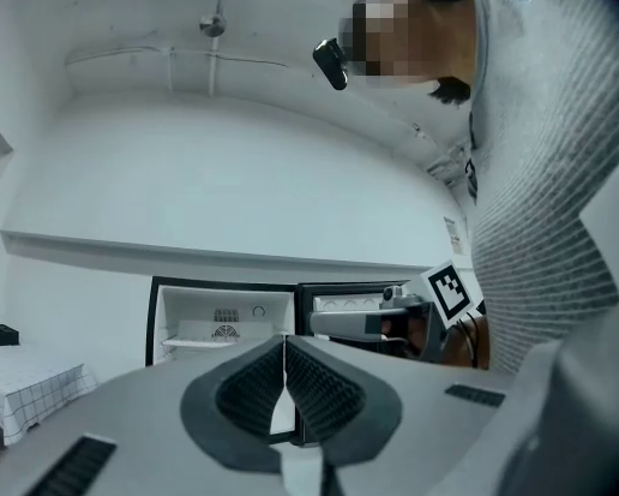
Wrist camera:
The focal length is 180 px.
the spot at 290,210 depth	1.276m
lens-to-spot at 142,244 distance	0.779m
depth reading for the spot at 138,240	0.771m
